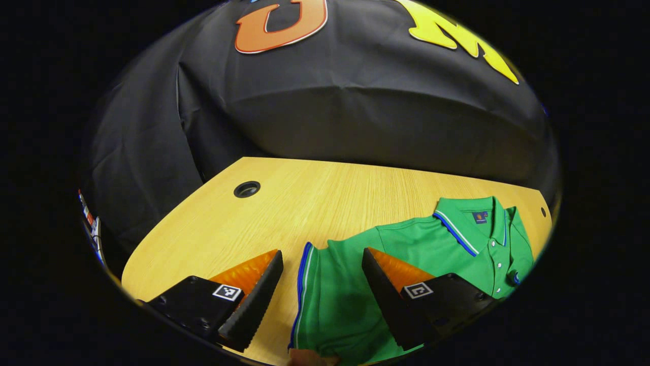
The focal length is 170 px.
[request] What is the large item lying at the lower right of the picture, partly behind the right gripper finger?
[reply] It is a green collared shirt with blue and white trim.
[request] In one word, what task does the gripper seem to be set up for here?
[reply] Folding
[request] Which sits in front relative to the camera, the spot at (282, 300) or the spot at (219, 258)?
[reply] the spot at (282, 300)
[request] Which is the closer of the two, the spot at (358, 257) or the spot at (369, 79)?
[reply] the spot at (358, 257)
[request] Identify the one closer to the camera: the spot at (384, 131) or the pale wooden counter at pixel (284, 203).
[reply] the pale wooden counter at pixel (284, 203)
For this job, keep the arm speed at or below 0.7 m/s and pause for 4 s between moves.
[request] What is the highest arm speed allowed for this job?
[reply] The highest arm speed allowed is 0.7 m/s.
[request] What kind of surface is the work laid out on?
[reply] A light wooden tabletop
[request] What is the distance between the camera and the spot at (262, 245)? Give it in inches. Round it.
[reply] about 6 in
